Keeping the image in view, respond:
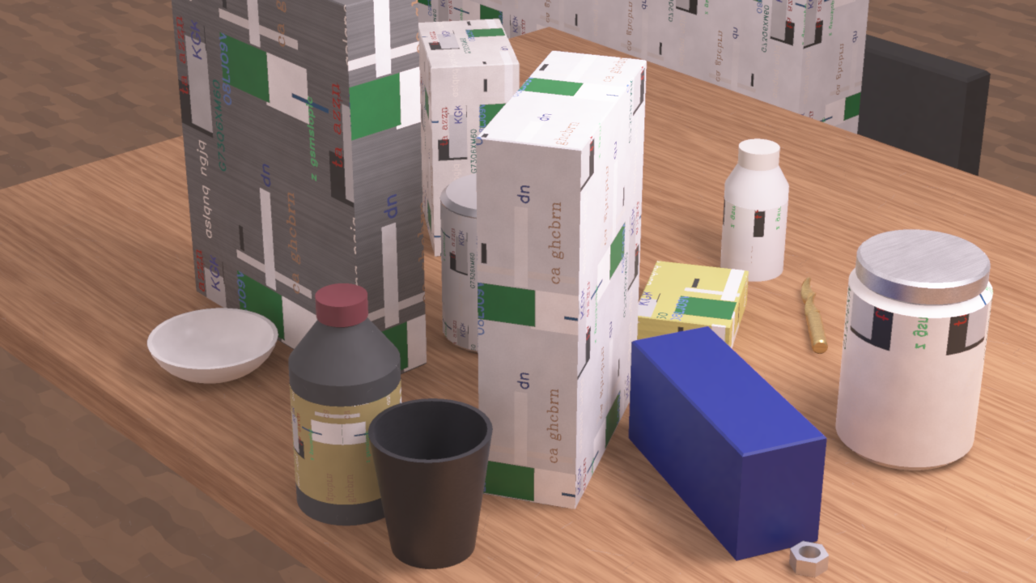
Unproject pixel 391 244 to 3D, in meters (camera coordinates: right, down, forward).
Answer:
(-0.083, -0.030, 1.220)

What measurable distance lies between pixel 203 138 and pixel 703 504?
45.1 centimetres

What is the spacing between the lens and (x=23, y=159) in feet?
10.85

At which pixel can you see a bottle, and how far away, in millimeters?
[340, 407], 1068 millimeters

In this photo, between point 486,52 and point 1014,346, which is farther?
point 486,52

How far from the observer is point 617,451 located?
1.18 m

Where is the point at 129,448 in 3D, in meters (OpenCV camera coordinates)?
(-0.508, 0.204, 2.436)

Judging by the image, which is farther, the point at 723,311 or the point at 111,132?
the point at 111,132

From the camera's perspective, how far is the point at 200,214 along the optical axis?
4.393ft

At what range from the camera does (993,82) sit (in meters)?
3.66

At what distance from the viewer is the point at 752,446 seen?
104.7 cm

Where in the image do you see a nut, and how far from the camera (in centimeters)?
[808, 559], 105.7 centimeters

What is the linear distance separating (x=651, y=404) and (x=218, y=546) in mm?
1196

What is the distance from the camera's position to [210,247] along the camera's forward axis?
1.34 meters

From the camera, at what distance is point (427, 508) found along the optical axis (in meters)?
1.04

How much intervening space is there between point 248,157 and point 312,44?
5.11 inches

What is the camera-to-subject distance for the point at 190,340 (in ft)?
4.24

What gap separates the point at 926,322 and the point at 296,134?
0.42 meters

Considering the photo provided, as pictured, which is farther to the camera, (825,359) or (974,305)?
(825,359)
